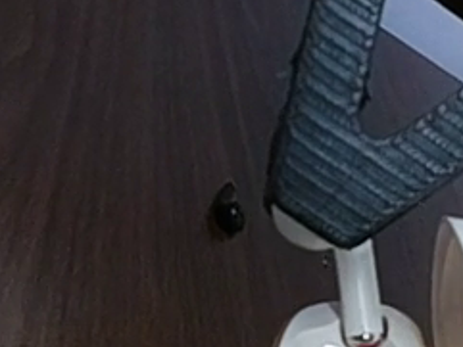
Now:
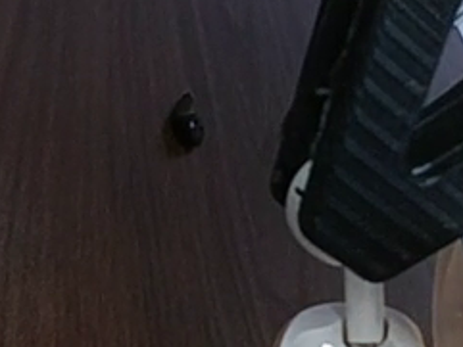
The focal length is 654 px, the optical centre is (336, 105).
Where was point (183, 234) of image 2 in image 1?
[225, 313]
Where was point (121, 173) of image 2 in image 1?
[168, 257]
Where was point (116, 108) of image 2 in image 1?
[162, 197]
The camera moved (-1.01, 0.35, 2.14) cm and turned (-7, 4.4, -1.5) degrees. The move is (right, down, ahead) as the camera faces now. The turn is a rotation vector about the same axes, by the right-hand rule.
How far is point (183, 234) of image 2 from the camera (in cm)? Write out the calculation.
Match in image 1: (225, 313)
Lens distortion: too large to triangulate
Depth by eye ≈ 27.0 cm
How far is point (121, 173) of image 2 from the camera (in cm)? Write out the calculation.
Match in image 1: (168, 257)
Lens distortion: too large to triangulate
Depth by eye ≈ 26.3 cm
